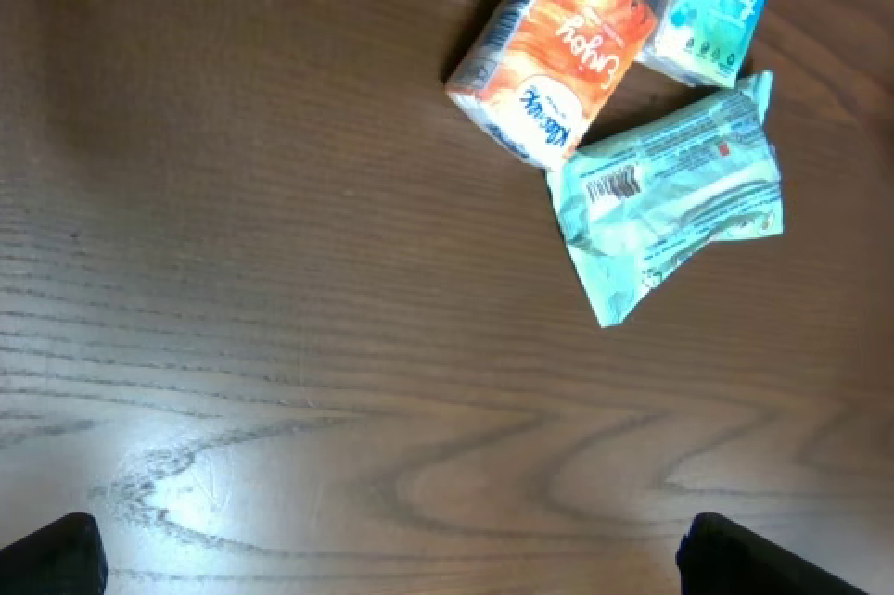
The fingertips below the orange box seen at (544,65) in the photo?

Yes.

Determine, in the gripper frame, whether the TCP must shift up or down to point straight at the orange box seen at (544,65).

To aim directly at the orange box seen at (544,65), the end effector must shift, in its own frame, up.

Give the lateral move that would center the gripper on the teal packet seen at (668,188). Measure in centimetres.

Should be 12.3 centimetres right.

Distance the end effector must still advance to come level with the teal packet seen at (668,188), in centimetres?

The teal packet seen at (668,188) is 19.2 centimetres ahead.

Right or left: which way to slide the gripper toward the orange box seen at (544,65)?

Right, judging by the image.

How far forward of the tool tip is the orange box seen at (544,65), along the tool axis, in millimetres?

Around 168 millimetres forward.

